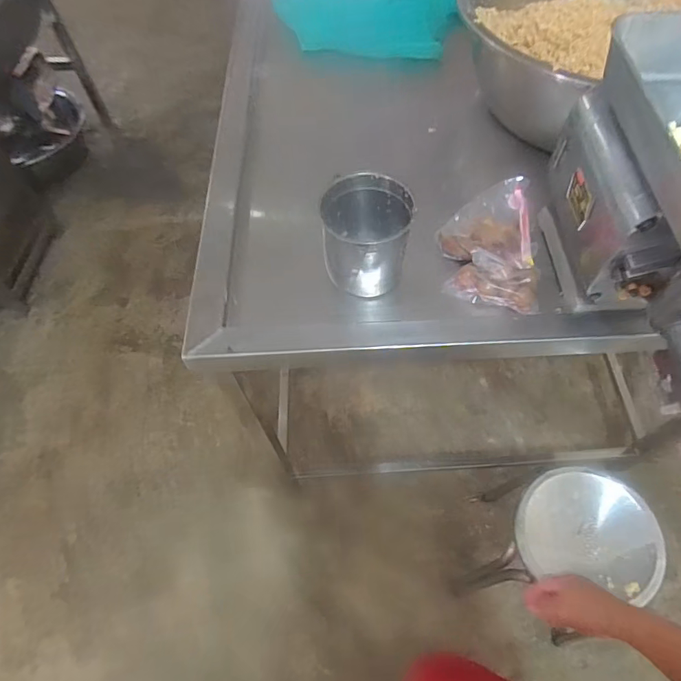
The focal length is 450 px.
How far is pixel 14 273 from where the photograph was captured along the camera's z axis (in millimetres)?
1745

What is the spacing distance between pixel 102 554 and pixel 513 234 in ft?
4.45

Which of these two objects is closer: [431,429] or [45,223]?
[431,429]

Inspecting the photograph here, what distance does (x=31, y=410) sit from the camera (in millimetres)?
1494

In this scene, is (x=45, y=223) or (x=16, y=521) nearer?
(x=16, y=521)

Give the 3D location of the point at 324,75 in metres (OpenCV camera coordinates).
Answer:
(-0.029, -0.586, 1.070)

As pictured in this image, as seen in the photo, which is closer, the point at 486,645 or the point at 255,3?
the point at 486,645

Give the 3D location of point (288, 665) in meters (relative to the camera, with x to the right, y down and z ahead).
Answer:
(-0.128, 0.828, 1.069)

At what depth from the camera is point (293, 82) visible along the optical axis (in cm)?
103.6

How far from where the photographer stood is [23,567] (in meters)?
1.23

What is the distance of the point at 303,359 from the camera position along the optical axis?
152.8cm

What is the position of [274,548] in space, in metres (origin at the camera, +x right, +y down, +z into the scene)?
(-0.183, 0.598, 1.234)

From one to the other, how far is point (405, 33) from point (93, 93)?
6.026ft

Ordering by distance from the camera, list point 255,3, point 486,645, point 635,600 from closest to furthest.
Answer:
point 635,600, point 486,645, point 255,3

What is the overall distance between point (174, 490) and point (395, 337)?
1.00 meters

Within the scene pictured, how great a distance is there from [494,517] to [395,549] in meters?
0.31

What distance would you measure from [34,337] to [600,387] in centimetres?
199.7

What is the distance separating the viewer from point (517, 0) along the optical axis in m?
1.09

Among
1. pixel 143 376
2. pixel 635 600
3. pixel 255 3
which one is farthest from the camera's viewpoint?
pixel 143 376

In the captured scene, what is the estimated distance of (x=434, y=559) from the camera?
117.6 centimetres

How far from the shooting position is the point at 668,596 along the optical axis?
3.613 ft

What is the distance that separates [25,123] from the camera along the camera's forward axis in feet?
6.87

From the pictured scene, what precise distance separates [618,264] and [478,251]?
0.18 meters
